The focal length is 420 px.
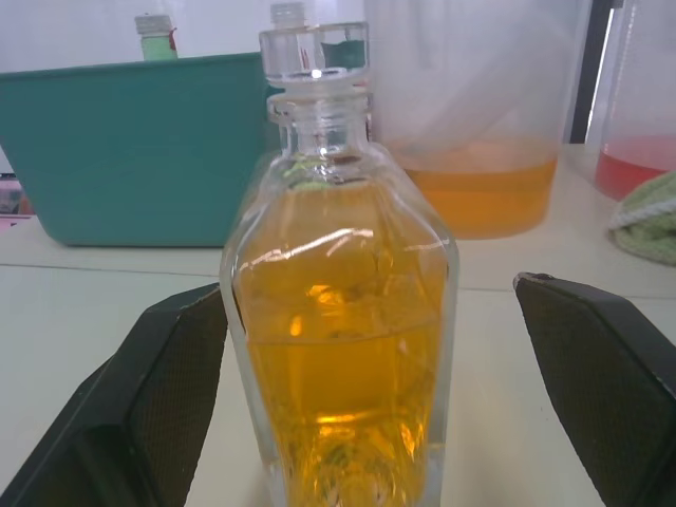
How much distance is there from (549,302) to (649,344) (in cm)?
2.2

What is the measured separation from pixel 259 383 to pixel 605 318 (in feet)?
0.235

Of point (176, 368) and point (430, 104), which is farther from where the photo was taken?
point (430, 104)

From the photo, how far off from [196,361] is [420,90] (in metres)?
0.277

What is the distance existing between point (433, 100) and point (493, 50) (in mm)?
49

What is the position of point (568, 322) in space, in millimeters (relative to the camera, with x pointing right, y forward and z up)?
(43, 77, -13)

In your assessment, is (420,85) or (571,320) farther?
(420,85)

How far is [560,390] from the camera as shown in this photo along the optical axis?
0.080 m

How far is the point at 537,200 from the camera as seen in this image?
0.326 m

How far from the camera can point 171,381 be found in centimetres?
6.5

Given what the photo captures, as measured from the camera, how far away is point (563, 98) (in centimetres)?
29.8

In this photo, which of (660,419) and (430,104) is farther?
(430,104)

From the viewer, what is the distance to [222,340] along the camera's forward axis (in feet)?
0.284

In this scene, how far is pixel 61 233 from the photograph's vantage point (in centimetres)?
35.3

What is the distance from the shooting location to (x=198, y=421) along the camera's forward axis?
7.4 cm

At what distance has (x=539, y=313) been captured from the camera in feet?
0.290

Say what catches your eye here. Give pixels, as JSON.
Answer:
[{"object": "square bottle", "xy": [343, 327]}]

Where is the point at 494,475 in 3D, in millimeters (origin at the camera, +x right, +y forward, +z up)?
(57, 151, -82)
